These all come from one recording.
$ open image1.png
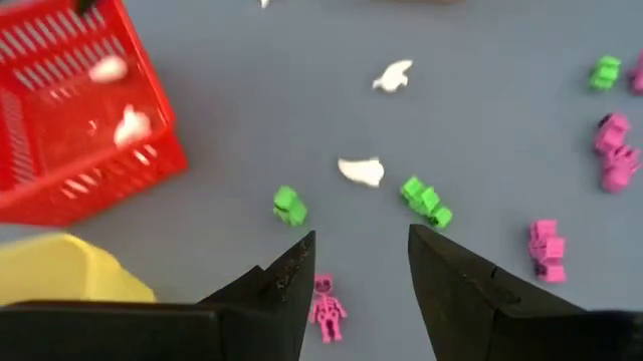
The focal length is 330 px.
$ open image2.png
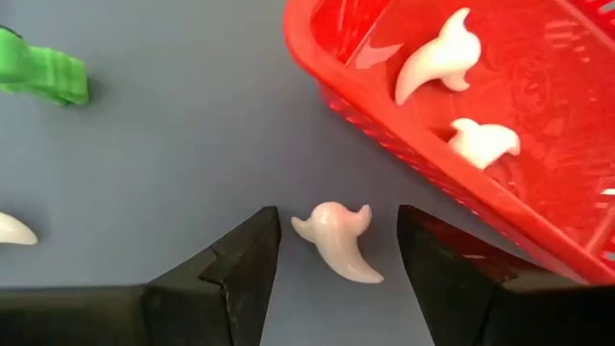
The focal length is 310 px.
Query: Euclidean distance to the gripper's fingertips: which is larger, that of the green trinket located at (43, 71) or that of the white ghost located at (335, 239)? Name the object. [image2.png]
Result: green trinket
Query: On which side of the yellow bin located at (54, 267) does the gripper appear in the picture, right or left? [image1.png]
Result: right
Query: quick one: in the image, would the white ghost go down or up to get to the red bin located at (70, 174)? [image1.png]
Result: down
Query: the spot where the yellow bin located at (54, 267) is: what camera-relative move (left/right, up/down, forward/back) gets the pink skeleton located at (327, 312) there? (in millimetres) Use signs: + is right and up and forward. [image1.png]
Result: -117, +32, -33
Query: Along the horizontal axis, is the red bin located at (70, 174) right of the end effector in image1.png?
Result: No.
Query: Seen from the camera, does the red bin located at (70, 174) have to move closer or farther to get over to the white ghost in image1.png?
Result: farther
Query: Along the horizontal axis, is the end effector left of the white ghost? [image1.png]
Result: Yes.
